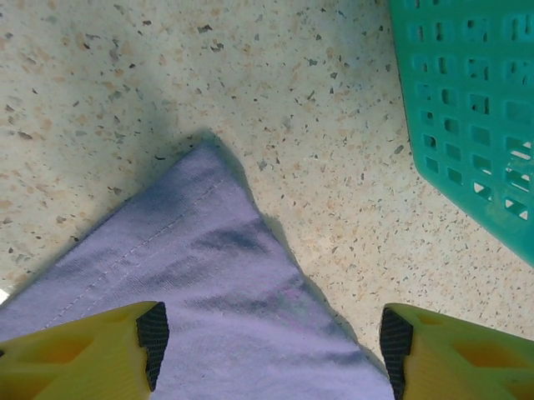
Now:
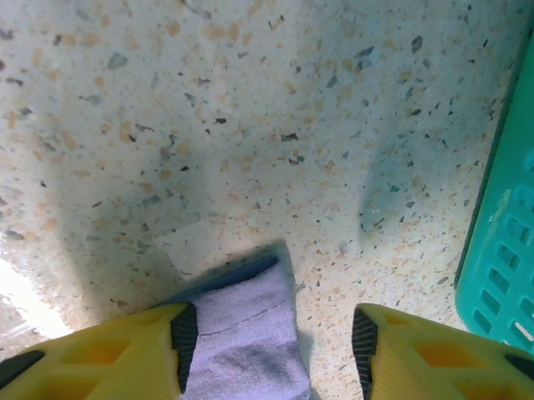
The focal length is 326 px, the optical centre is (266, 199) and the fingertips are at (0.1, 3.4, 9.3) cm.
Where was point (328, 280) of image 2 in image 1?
[285, 156]
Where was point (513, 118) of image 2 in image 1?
out of view
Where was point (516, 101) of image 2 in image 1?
out of view
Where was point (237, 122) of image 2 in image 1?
[159, 22]
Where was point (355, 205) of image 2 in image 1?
[282, 81]
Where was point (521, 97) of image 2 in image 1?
out of view
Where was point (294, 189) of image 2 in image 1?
[224, 73]
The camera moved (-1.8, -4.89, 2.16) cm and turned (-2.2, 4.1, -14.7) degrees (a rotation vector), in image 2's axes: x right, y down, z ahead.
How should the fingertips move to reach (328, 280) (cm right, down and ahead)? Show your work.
Match in image 1: (285, 156)
Lens distortion: small
Without the rotation = (285, 156) rotated by (2.2, -4.1, 14.7) degrees = (274, 147)
Disparity in y = 147 - 280 = -133 px
Pixels from centre = 147 - 199 = -52 px
Depth = (focal length · move down - pixels from centre · move ahead) / disparity = (326 · (-4.89) - (-52) · 2.16) / (-133) = (-1594.14 - (-112.32)) / (-133) = -1481.82 / (-133) = 11.1 cm
Right of the camera = (x - centre x) · depth / focal length = (328 - 266) · 11.1 / 326 = 2.1 cm
Down from the camera = (y - centre y) · depth / focal length = (280 - 199) · 11.1 / 326 = 2.8 cm
Offset = (right, down, depth) - fingertips = (2.1, 2.8, 11.1) - (0.1, 3.4, 9.3) = (2.0, -0.6, 1.8) cm
Between the fingers? no
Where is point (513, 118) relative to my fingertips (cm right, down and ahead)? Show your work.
Match in image 1: out of view, so can't triangulate
Depth by eye ≈ 9.5 cm
Right of the camera = (x - centre x) · depth / focal length = (513 - 266) · 9.5 / 326 = 7.2 cm
Down from the camera = (y - centre y) · depth / focal length = (118 - 199) · 9.5 / 326 = -2.4 cm
Offset = (right, down, depth) - fingertips = (7.2, -2.4, 9.5) - (0.1, 3.4, 9.3) = (7.1, -5.8, 0.2) cm
Between the fingers? no
